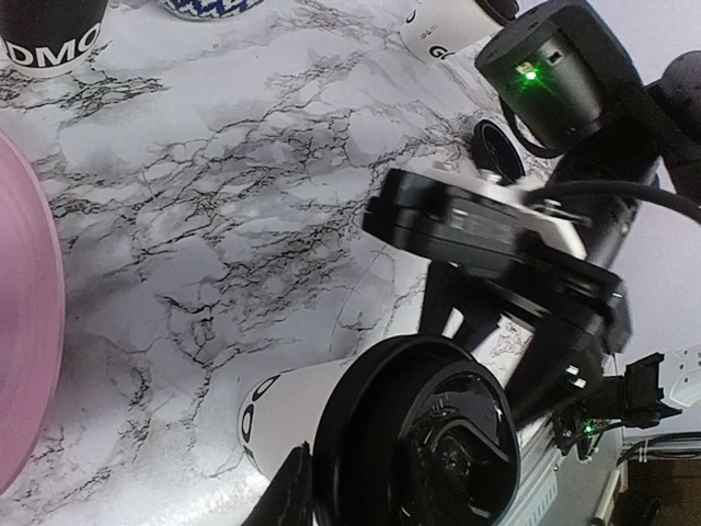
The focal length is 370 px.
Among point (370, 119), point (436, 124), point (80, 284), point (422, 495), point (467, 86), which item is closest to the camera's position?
point (422, 495)

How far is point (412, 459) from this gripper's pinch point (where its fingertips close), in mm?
18

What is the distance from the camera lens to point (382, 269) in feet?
0.880

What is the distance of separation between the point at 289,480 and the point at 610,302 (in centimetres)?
13.1

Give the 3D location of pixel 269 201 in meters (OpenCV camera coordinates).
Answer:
(-0.055, -0.043, 0.225)

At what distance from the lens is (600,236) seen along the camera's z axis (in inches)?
5.99

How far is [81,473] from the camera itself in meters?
0.128

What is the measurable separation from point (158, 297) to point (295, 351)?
8.5 centimetres

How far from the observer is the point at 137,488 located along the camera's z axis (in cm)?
14.3

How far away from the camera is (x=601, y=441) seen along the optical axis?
48.9 centimetres

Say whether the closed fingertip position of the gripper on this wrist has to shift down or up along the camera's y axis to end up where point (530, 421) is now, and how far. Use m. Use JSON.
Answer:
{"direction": "down", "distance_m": 0.021}

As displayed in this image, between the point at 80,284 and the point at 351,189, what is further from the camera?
the point at 351,189

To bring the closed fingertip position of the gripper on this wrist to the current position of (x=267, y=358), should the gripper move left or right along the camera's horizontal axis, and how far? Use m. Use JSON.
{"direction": "left", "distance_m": 0.052}

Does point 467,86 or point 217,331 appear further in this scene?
point 467,86

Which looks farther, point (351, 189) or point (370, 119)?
point (370, 119)

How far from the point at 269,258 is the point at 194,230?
48 mm

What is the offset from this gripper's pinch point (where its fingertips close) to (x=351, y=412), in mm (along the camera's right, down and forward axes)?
(-3, -18, -5)

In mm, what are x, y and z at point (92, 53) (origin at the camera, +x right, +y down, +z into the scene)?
(-169, -139, 166)

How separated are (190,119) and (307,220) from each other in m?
0.101

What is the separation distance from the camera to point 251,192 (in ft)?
0.717

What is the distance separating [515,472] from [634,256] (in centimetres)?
60.6

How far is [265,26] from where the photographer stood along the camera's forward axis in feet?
0.822

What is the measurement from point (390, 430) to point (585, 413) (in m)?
0.478

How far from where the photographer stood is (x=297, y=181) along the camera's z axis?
9.45 inches

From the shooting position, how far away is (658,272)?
1.622 feet

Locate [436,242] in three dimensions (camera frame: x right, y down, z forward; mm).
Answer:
(23, -8, 108)

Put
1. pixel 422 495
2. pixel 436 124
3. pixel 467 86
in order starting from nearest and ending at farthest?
pixel 422 495, pixel 436 124, pixel 467 86
